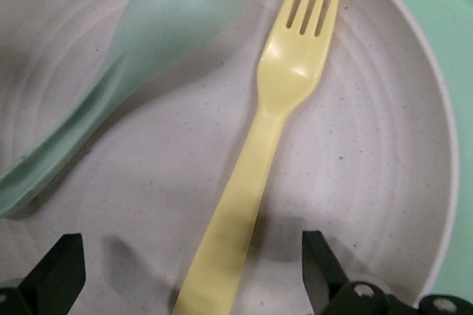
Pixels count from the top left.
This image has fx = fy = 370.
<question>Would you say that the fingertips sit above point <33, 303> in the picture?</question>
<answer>yes</answer>
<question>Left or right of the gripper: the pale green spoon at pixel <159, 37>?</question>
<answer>left</answer>
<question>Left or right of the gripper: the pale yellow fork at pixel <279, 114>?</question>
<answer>right</answer>
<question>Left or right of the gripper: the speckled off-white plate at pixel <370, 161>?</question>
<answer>right</answer>
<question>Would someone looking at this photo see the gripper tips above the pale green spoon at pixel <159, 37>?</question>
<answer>no</answer>
